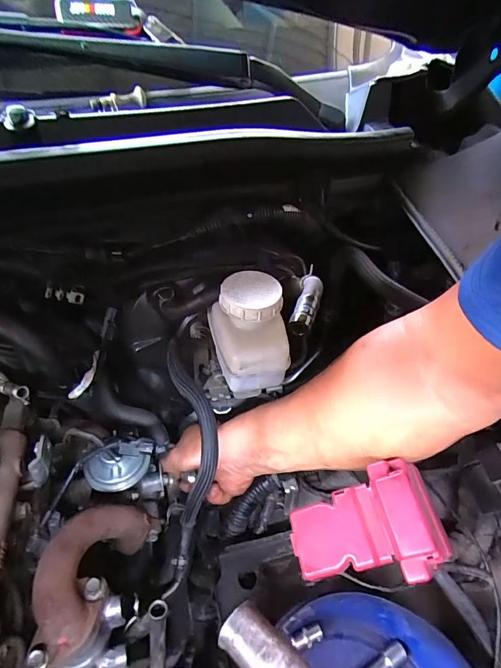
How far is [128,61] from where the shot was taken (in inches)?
15.01

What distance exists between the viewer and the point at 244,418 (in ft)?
1.36

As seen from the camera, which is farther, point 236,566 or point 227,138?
point 236,566

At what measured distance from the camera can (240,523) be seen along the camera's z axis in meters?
0.46

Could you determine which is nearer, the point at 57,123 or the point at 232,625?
the point at 232,625

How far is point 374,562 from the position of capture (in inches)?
10.73

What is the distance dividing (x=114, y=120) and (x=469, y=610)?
1.756ft

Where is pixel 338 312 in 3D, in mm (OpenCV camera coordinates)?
(106, -26, 466)

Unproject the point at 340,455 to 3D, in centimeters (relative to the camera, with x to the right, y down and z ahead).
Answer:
(7.9, 10.6, 33.8)

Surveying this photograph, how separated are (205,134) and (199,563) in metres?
0.54

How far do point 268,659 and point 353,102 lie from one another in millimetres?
545

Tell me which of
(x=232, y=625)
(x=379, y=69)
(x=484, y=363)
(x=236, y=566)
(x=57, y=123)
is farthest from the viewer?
(x=379, y=69)

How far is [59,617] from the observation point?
296 millimetres

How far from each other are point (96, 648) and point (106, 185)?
395mm

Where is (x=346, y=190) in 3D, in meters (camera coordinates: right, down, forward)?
(0.114, -0.169, 0.455)

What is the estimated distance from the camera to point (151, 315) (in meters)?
0.47

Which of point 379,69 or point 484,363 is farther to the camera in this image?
point 379,69

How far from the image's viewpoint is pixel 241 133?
0.36 m

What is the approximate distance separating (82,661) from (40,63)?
1.788 ft

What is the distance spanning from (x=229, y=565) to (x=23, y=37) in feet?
1.85

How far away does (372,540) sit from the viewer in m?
0.28

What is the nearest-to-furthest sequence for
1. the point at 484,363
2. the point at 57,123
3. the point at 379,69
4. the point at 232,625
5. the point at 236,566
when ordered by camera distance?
the point at 484,363, the point at 232,625, the point at 57,123, the point at 236,566, the point at 379,69

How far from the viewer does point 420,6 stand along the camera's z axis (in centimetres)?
34.8
